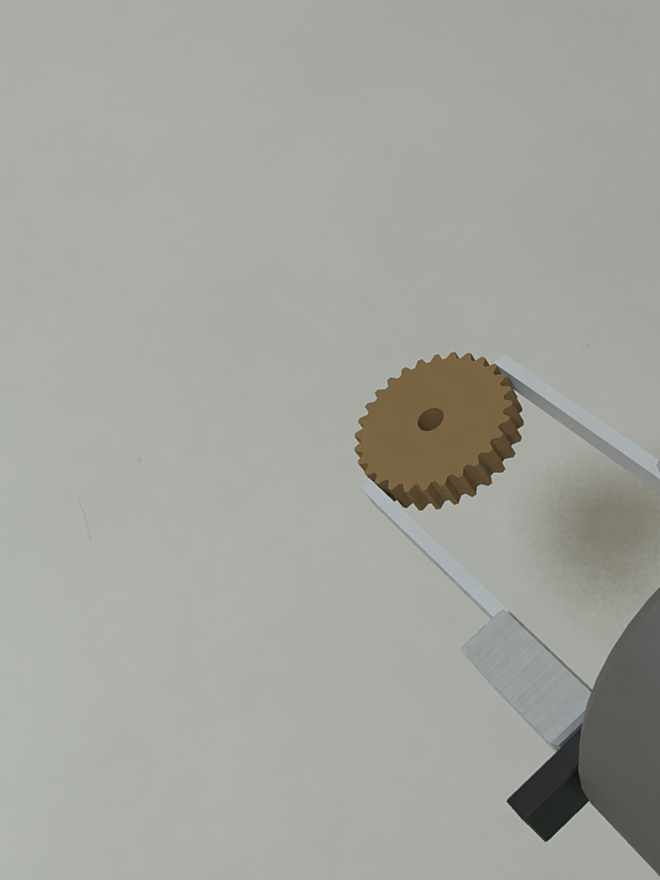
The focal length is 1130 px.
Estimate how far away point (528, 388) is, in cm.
30.2
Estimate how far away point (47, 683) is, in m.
0.44
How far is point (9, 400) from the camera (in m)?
0.47
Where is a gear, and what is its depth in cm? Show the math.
Pixel: (439, 430)
Edges: (370, 479), (509, 383)
Apparent size = sqrt((509 - 370)**2 + (479 - 383)**2) = 169 px
Physical size ~ 4.6 cm
Distance = focal length * physical size / apparent size = 1130 * 4.6 / 169 = 30.8 cm
